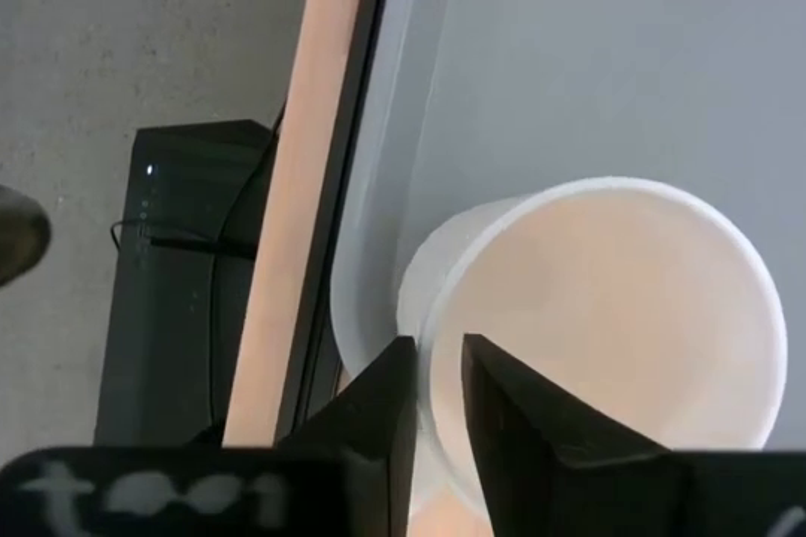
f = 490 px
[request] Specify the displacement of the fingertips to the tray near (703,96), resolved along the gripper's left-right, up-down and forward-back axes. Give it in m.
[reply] right 0.110, up 0.057, forward 0.107
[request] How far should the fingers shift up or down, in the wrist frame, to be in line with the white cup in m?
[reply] up 0.004
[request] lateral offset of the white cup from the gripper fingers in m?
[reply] right 0.053
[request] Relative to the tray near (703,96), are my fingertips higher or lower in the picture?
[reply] lower
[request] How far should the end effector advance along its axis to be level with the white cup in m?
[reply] 0.046
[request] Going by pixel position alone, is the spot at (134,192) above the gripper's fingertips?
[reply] yes
